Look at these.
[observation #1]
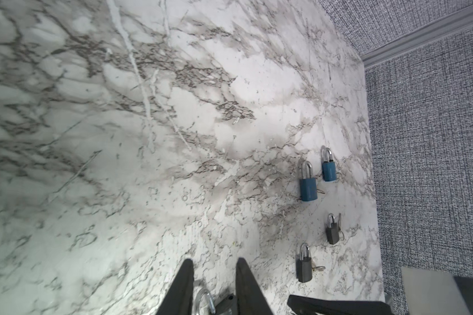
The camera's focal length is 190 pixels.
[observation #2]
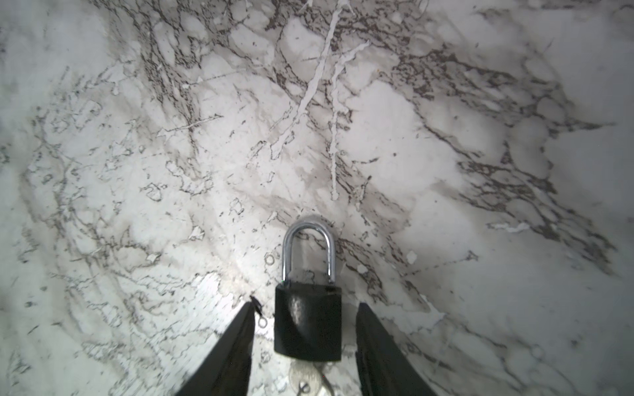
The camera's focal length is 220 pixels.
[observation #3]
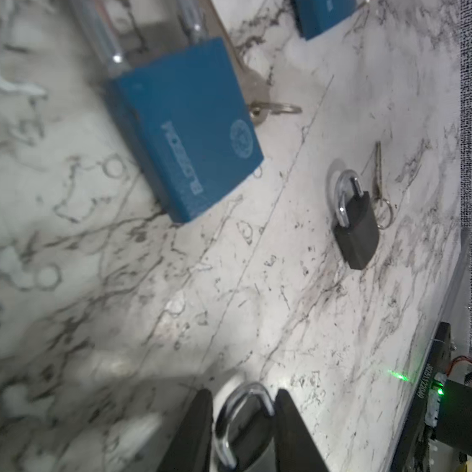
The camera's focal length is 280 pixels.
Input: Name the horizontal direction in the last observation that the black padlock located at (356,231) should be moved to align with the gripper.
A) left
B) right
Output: A)
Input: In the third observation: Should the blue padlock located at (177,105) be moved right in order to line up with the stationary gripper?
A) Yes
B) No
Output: A)
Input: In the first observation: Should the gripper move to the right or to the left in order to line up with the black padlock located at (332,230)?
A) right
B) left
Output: A)
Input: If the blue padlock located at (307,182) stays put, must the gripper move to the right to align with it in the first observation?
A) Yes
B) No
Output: A)
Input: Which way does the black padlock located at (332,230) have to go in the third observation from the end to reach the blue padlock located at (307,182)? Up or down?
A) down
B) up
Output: B)
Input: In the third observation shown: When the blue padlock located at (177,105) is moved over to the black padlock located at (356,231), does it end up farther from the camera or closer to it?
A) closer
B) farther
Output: B)
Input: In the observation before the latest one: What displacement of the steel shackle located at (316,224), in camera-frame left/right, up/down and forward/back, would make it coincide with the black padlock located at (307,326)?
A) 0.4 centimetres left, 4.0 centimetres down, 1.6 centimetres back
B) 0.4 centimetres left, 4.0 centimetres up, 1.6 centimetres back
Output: A)
